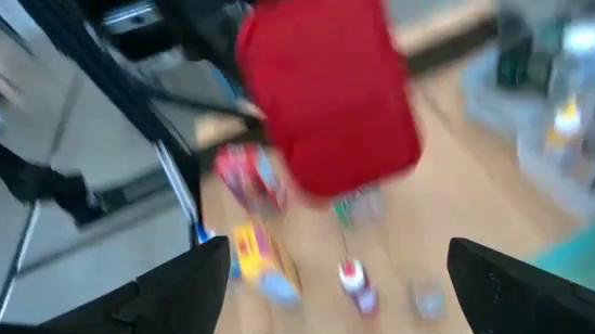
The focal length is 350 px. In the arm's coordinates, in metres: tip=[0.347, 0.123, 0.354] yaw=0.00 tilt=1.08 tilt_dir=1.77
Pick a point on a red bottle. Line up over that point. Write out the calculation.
Red bottle: pixel (358, 287)
Spot straight below the gripper: below the image
Gap right in the image ≈ -0.054 m
Gap up in the image ≈ 0.116 m
Image right, in the arm's axes = (cos(yaw), sin(yaw)) = (cos(0.00), sin(0.00)) = (1.000, 0.000)
Image up, in the arm's axes = (-sin(yaw), cos(yaw)) = (0.000, 1.000)
Move = gap right * image right + gap up * image up = -0.054 * (1.000, 0.000) + 0.116 * (0.000, 1.000) = (-0.054, 0.116) m
Goal = tip + move = (0.347, 0.123) + (-0.054, 0.116) = (0.293, 0.239) m
Distance to move = sqrt((-0.054)^2 + 0.116^2) = 0.128 m
Lined up before the move (within 0.02 m)? 0.128 >= 0.02, so no
